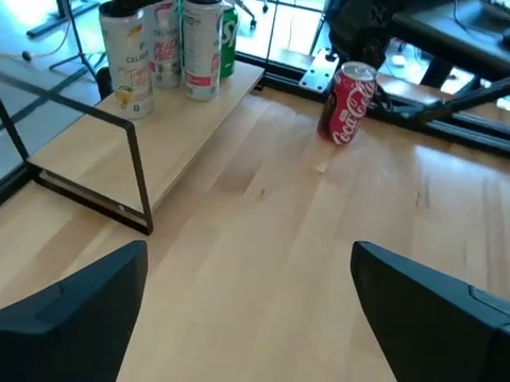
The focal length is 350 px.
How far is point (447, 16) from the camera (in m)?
0.809
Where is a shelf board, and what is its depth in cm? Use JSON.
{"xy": [87, 155], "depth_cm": 47.9}
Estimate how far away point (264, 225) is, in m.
0.470
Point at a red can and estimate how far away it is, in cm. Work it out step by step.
Pixel: (354, 81)
Edge pixels: (330, 139), (363, 63)
Size in pixels = sqrt((363 - 330)^2 + (139 - 63)^2) = 83 px
Physical size ≈ 12.4 cm
Depth = focal length * physical size / size in pixels = 350 * 12.4 / 83 = 52.3 cm
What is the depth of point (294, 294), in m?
0.404
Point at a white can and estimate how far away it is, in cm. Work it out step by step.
Pixel: (207, 35)
Edge pixels: (184, 50), (220, 50)
Size in pixels = 220 - 184 = 36 px
Physical size ≈ 5.4 cm
Depth = focal length * physical size / size in pixels = 350 * 5.4 / 36 = 52.5 cm
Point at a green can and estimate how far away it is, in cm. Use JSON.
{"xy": [231, 20], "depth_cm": 53.7}
